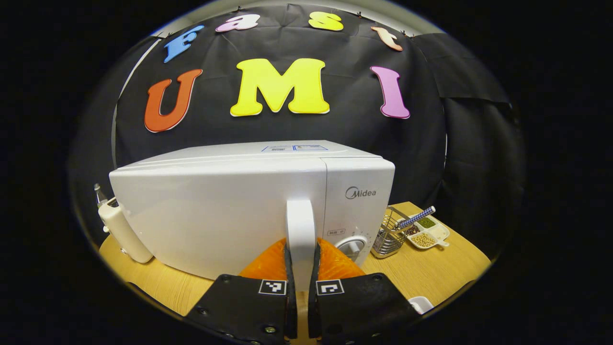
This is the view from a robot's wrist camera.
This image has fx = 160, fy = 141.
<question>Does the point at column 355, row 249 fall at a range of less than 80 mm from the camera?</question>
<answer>Nope</answer>
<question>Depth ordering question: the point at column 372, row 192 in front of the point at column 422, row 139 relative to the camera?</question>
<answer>Yep</answer>
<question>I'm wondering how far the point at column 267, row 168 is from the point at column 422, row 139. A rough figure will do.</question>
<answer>717 mm</answer>
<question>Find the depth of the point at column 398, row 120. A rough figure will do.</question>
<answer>505 mm</answer>
